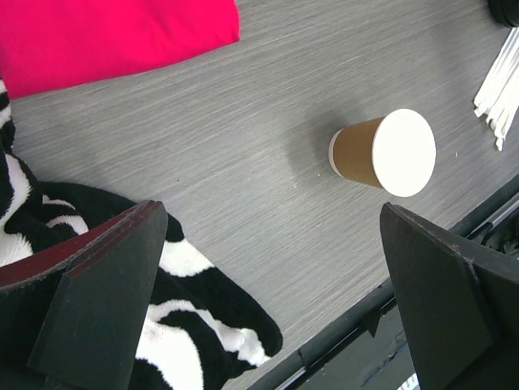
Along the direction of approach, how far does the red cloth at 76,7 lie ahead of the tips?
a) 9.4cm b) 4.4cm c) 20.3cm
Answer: c)
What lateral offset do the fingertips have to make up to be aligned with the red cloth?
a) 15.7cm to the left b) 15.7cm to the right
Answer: a)
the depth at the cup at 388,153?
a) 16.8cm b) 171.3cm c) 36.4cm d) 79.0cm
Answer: c)
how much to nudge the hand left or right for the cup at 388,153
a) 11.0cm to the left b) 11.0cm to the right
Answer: b)
